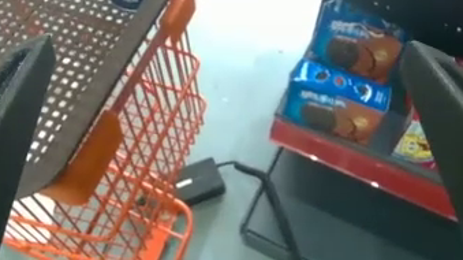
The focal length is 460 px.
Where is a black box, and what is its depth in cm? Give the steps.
Position in the image: (213, 179)
Edges: (175, 190), (220, 175)
Apparent span = sqrt((220 - 175)**2 + (190 - 175)**2) = 47 px
True span ~ 11.9 cm
Depth = focal length * true span / apparent span = 460 * 11.9 / 47 = 116.5 cm
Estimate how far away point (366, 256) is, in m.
0.957
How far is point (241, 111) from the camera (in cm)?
137.3
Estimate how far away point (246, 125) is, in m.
1.342
